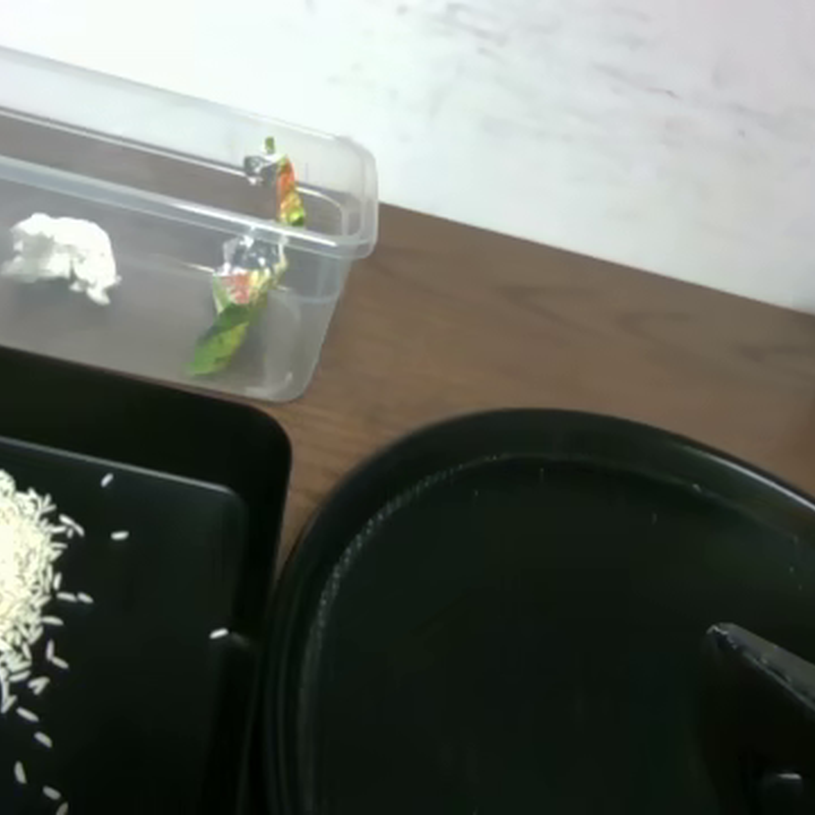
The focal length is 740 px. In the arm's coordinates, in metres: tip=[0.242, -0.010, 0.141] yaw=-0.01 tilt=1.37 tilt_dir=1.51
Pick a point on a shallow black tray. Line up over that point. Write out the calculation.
Shallow black tray: at (524, 562)
Where the gripper would land: below the picture
Error right in the picture ≈ 0.123 m
Error up in the picture ≈ 0.163 m
Picture right, in the arm's axes = (cos(yaw), sin(yaw)) = (cos(-0.01), sin(-0.01)) = (1.000, -0.010)
Picture up, in the arm's axes = (-sin(yaw), cos(yaw)) = (0.010, 1.000)
Move = error right · picture right + error up · picture up = 0.123 · (1.000, -0.010) + 0.163 · (0.010, 1.000) = (0.125, 0.162) m
Target = tip + move = (0.242, -0.010) + (0.125, 0.162) = (0.367, 0.152) m
Length of the move = √(0.125² + 0.162²) = 0.205 m
Lined up before the move (within 0.02 m)? 0.205 ≥ 0.02, so no
